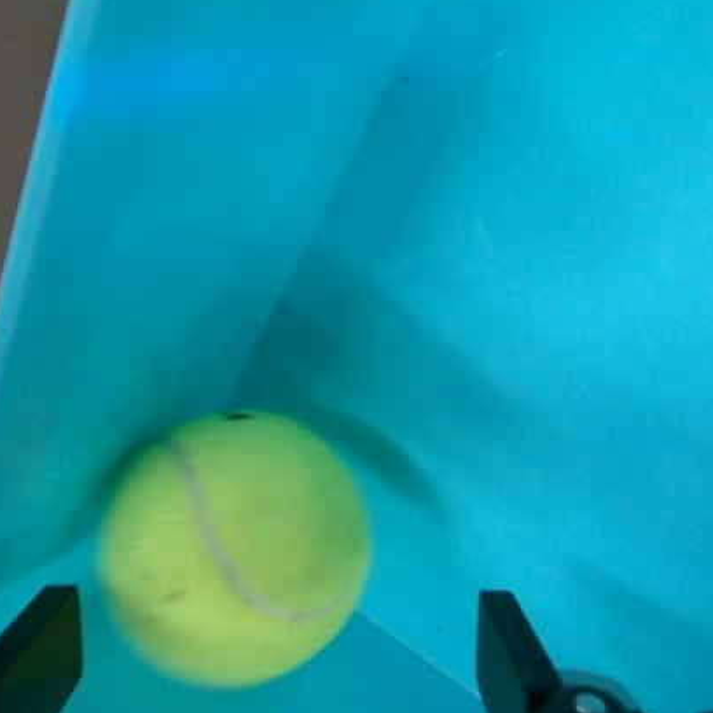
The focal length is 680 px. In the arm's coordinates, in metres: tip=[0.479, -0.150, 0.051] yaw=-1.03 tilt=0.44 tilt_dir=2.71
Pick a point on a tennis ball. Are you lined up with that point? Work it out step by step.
Tennis ball: at (233, 544)
Where the gripper would land: (284, 605)
Offset right in the picture ~ -0.005 m
Offset up in the picture ~ 0.024 m
Picture right, in the arm's axes = (cos(yaw), sin(yaw)) = (cos(-1.03), sin(-1.03)) = (0.515, -0.857)
Picture up, in the arm's axes = (-sin(yaw), cos(yaw)) = (0.857, 0.515)
Move = offset right * picture right + offset up * picture up = -0.005 * (0.515, -0.857) + 0.024 * (0.857, 0.515) = (0.018, 0.017) m
Goal = tip + move = (0.479, -0.150) + (0.018, 0.017) = (0.497, -0.133) m
Distance to move = sqrt(0.018**2 + 0.017**2) = 0.025 m
Lined up (within 0.02 m)? 0.025 >= 0.02, so no
